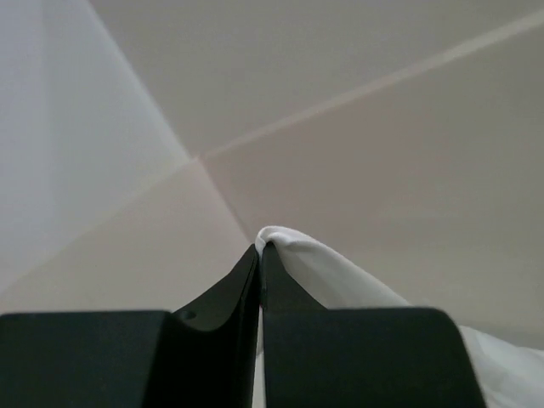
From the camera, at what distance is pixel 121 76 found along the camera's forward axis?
2.576 feet

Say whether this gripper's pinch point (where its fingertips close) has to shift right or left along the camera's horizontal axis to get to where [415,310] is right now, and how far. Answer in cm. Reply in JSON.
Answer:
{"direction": "right", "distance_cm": 1.9}

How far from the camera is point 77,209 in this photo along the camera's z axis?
70.5 centimetres

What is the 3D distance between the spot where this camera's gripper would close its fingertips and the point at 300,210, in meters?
0.63

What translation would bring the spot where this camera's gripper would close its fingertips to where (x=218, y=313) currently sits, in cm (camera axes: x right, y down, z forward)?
(-0.7, 0.5, -7.3)

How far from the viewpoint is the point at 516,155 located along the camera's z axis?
42.7cm

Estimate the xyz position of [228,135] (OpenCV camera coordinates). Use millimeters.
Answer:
(-106, -167, 783)

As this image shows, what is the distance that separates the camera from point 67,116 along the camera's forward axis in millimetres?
698

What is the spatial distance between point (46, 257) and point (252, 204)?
1.545ft

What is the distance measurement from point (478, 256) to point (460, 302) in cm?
13.7

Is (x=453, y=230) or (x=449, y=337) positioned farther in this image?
(x=453, y=230)

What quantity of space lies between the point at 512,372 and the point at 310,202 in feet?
1.58

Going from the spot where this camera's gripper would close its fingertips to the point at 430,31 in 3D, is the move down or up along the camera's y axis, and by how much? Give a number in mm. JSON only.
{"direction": "up", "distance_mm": 244}

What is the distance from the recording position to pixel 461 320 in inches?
26.36

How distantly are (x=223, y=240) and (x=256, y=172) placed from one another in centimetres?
28.9

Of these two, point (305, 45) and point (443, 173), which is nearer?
point (443, 173)

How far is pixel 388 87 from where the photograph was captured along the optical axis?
0.49 m

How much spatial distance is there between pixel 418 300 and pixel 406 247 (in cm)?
15.2

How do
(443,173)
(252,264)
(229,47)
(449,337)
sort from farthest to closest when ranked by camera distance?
(229,47) → (443,173) → (252,264) → (449,337)

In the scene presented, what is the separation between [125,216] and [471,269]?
29.05 inches

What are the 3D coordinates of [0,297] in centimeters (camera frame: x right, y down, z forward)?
(-51.7, 17.2, 62.6)

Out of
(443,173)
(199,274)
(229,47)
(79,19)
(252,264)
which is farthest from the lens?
(199,274)

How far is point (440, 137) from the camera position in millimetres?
472

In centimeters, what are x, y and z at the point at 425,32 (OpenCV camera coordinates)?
(19.7, -22.6, 42.9)

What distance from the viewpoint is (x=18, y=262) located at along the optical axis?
2.055 feet

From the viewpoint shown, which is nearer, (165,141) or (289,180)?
(289,180)

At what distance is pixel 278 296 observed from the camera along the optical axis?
8.7 centimetres
